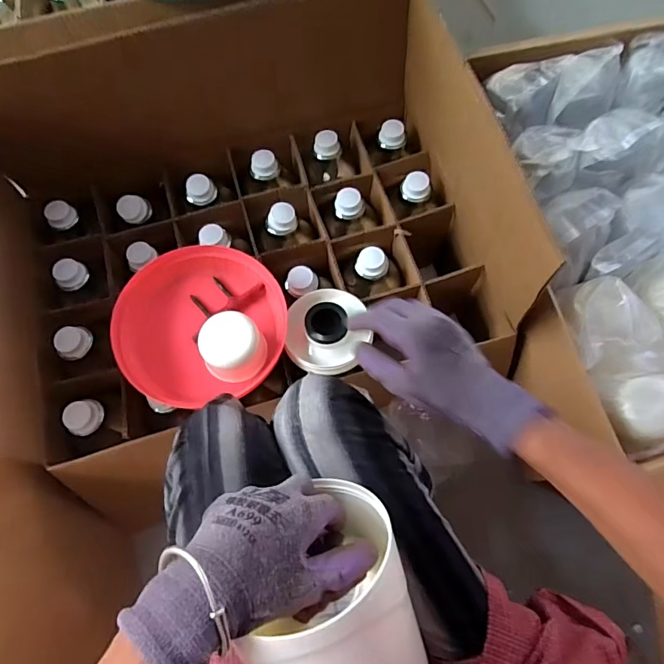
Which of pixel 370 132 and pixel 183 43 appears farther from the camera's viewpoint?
pixel 370 132

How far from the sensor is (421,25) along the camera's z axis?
0.638 meters

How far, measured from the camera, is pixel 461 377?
361 millimetres

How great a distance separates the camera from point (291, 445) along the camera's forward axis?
1.283 ft

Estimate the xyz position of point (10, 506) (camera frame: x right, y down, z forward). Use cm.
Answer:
(-39.4, 21.3, 55.5)

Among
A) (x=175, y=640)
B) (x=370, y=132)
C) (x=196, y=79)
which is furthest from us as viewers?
(x=370, y=132)

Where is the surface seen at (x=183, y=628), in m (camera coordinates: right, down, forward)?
(-0.078, 0.156, 0.239)

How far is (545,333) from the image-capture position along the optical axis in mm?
633

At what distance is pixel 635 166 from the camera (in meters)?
0.713

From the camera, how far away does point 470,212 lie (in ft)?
2.238

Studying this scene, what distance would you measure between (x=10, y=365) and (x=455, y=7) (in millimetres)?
1284

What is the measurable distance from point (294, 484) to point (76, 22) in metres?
0.690

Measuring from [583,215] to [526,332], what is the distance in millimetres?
184

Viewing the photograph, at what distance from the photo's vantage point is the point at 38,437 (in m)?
0.612

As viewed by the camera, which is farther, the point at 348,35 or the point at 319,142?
the point at 319,142

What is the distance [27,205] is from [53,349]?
0.884 ft

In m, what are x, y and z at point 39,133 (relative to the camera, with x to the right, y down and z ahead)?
(-0.443, -0.300, 0.686)

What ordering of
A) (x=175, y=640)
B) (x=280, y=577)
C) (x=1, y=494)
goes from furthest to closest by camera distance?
1. (x=1, y=494)
2. (x=280, y=577)
3. (x=175, y=640)

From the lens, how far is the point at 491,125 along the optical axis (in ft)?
1.684

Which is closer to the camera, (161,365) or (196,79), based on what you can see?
(161,365)

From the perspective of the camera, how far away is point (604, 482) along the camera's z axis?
1.080 feet

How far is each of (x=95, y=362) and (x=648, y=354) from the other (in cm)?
77.3

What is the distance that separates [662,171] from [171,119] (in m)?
0.806
